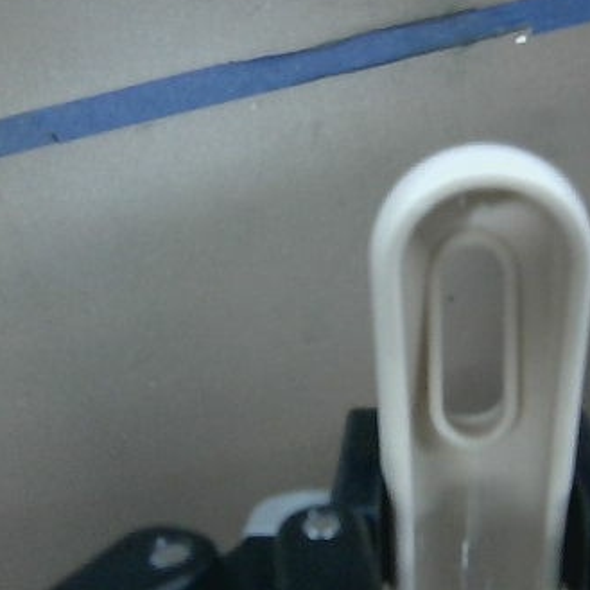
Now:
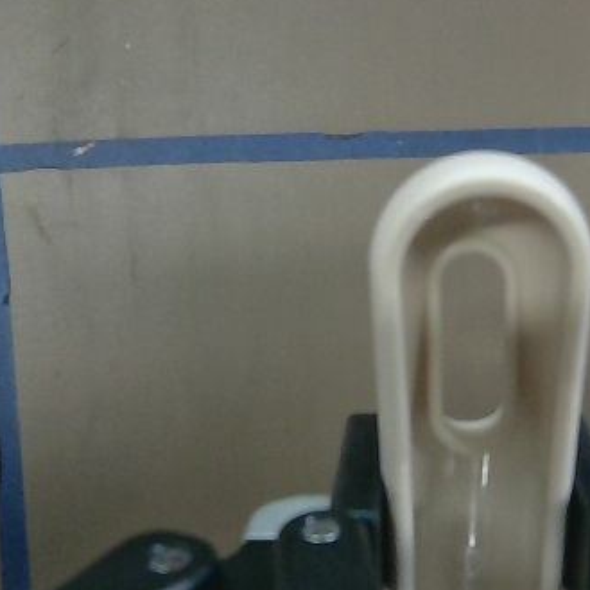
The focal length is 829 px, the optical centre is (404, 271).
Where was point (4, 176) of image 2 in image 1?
out of view
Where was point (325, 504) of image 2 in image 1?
on the gripper
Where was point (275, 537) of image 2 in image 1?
on the gripper
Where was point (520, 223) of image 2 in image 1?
moved
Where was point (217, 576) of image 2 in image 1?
on the gripper
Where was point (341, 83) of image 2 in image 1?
out of view
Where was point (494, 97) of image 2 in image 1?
out of view
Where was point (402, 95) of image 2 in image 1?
out of view
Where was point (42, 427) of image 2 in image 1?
out of view
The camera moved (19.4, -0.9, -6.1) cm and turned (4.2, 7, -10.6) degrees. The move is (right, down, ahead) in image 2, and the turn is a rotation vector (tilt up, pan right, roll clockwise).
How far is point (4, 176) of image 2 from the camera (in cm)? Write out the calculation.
Match in image 1: out of view, so can't triangulate
Depth ≈ 28.6 cm
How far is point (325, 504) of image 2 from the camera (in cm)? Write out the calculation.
Match in image 1: it moves with the camera, so can't triangulate
Depth ≈ 11.8 cm
